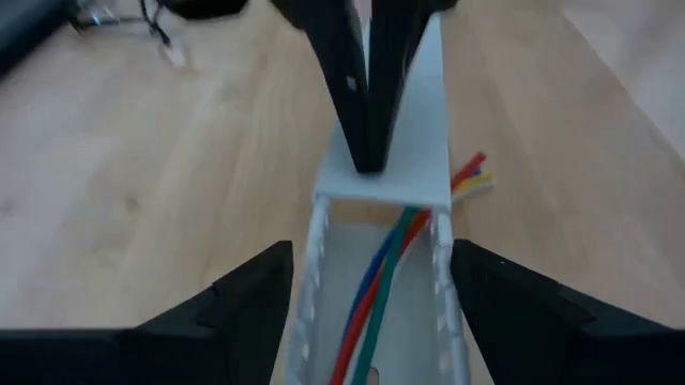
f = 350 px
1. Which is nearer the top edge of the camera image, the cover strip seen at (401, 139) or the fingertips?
the cover strip seen at (401, 139)
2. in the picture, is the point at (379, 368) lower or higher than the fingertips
lower
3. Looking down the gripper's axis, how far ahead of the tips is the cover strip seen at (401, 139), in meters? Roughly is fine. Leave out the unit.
0.05
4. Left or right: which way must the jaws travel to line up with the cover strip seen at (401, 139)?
right
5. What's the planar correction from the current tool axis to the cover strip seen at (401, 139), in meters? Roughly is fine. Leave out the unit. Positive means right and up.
0.01, 0.03
